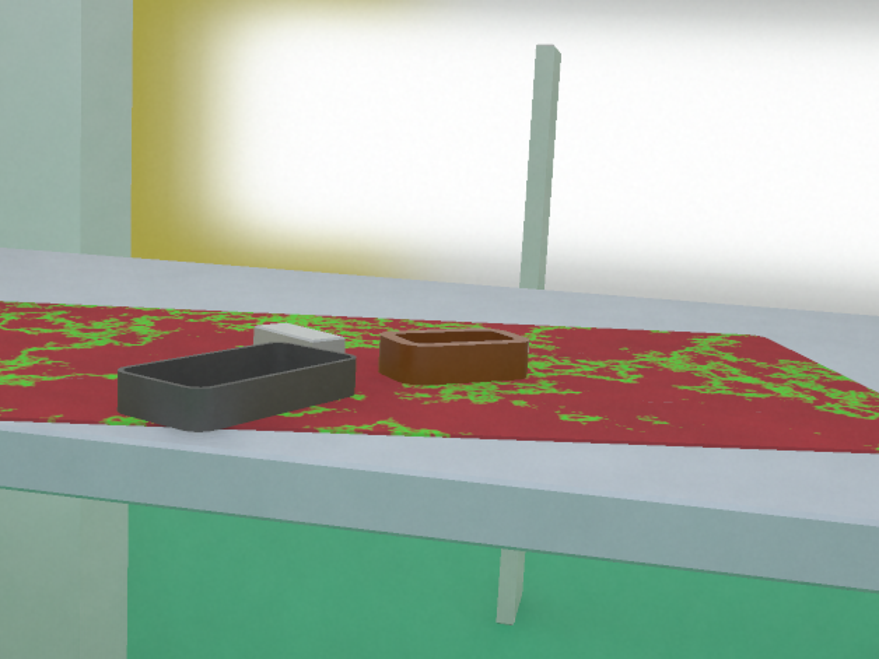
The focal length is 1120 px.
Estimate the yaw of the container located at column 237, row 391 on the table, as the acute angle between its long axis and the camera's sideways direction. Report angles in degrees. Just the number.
56
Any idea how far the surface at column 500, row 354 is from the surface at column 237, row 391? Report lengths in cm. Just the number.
17
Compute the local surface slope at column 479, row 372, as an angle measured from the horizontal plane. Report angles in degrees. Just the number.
90
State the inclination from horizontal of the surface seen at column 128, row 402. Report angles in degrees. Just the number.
90
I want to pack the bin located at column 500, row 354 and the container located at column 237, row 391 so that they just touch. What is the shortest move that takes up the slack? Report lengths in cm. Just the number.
4
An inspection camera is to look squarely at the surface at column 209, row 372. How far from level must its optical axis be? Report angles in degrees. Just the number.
0
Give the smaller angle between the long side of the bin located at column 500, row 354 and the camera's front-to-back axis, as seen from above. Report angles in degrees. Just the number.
61
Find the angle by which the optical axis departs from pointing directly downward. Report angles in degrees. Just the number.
81
